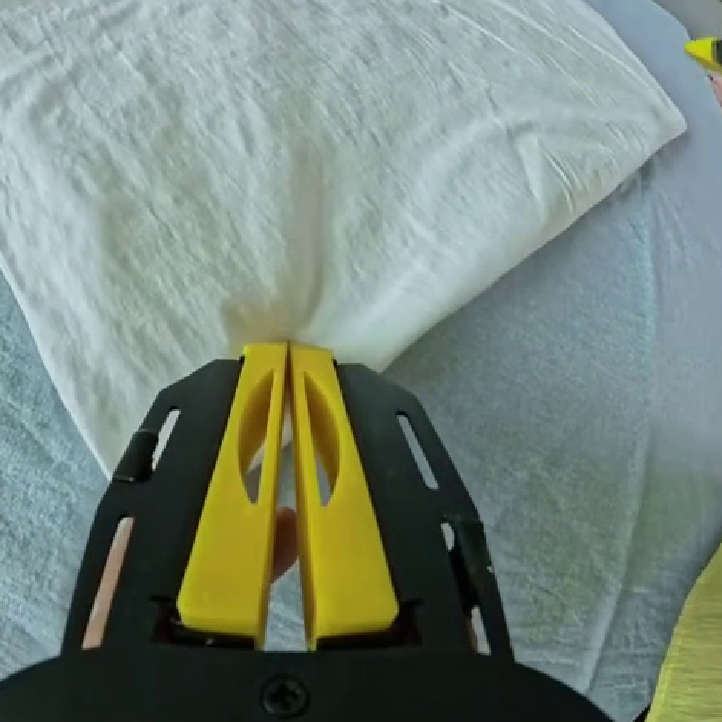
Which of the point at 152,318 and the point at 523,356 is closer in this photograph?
the point at 152,318

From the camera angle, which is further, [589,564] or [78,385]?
[589,564]

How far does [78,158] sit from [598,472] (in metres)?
0.415

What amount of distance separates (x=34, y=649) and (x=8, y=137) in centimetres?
31.2

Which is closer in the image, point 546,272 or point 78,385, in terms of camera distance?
point 78,385

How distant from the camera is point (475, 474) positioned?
0.872ft

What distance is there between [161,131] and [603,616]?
0.471 m

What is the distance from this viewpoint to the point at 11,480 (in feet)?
0.576

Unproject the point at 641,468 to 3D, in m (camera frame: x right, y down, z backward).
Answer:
(0.237, 0.087, -0.320)

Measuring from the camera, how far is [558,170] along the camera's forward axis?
0.328 meters

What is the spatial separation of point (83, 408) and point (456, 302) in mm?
218

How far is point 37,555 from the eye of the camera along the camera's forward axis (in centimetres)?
17.1

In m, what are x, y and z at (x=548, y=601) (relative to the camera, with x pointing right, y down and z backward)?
(0.138, 0.167, -0.268)

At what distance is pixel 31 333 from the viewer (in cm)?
19.5

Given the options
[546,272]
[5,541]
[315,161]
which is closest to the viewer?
[5,541]

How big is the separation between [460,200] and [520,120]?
0.128 metres

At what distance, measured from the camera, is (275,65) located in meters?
0.269

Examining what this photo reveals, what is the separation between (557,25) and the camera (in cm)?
42.1

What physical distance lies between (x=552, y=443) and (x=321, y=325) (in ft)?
0.600

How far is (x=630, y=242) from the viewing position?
0.368 meters

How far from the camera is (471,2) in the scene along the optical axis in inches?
14.70

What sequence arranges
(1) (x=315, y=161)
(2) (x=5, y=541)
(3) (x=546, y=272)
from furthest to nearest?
(3) (x=546, y=272) → (1) (x=315, y=161) → (2) (x=5, y=541)

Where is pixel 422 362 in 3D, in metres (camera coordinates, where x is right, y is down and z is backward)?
(0.038, 0.001, -0.268)
